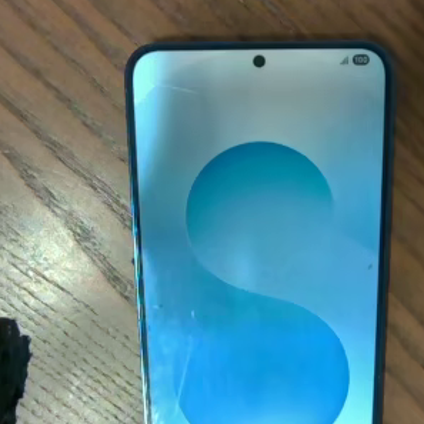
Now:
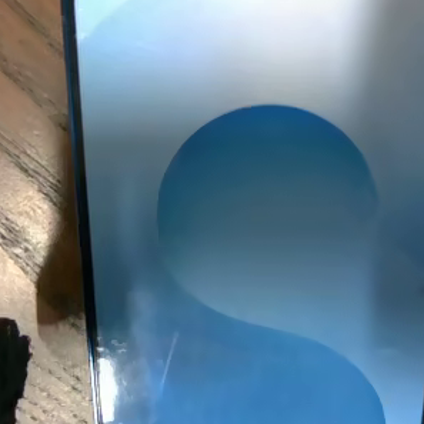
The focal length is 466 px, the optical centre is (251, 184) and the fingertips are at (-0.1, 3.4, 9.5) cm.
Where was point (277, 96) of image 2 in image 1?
[265, 136]
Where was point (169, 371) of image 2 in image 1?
[193, 328]
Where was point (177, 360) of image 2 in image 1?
[199, 318]
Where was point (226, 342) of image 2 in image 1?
[233, 305]
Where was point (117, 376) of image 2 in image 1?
[158, 332]
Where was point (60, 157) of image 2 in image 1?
[119, 179]
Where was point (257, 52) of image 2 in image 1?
[251, 108]
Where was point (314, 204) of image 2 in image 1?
[291, 207]
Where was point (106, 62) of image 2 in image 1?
[153, 116]
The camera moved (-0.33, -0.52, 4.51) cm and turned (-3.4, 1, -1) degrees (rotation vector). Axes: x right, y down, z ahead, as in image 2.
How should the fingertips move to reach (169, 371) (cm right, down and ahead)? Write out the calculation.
In image 1: (193, 328)
Lens distortion: small
With the camera's turn undone = (193, 328) rotated by (3.4, -1, 1) degrees = (183, 297)
Parallax in y = 297 − 371 = -74 px
Pixels from centre = 297 − 184 = 113 px
Depth = (focal length × move down − pixels from centre × move ahead) ÷ parallax = (466 × (-0.52) − 113 × 4.51) ÷ (-74) = (-242.32 − 509.63) ÷ (-74) = -751.95 ÷ (-74) = 10.2 cm
Right of the camera = (x − centre x) × depth ÷ focal length = (169 − 251) × 10.2 ÷ 466 = -1.8 cm
Down from the camera = (y − centre y) × depth ÷ focal length = (371 − 184) × 10.2 ÷ 466 = 4.1 cm
Offset = (right, down, depth) − fingertips = (-1.8, 4.1, 10.2) − (-0.1, 3.4, 9.5) = (-1.7, 0.7, 0.7) cm
If I closed now, would that point be between the fingertips? yes
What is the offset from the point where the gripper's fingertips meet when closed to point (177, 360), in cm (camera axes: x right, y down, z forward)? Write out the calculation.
In image 1: (199, 318)
Lens distortion: small
With the camera's turn undone = (199, 318) rotated by (3.4, -1, 1) degrees = (190, 288)
Parallax in y = 288 − 360 = -72 px
Pixels from centre = 288 − 184 = 104 px
Depth = (focal length × move down − pixels from centre × move ahead) ÷ parallax = (466 × (-0.52) − 104 × 4.51) ÷ (-72) = (-242.32 − 469.04) ÷ (-72) = -711.36 ÷ (-72) = 9.9 cm
Right of the camera = (x − centre x) × depth ÷ focal length = (177 − 251) × 9.9 ÷ 466 = -1.6 cm
Down from the camera = (y − centre y) × depth ÷ focal length = (360 − 184) × 9.9 ÷ 466 = 3.7 cm
Offset = (right, down, depth) − fingertips = (-1.6, 3.7, 9.9) − (-0.1, 3.4, 9.5) = (-1.5, 0.3, 0.4) cm
If I closed now, would that point be between the fingertips? yes
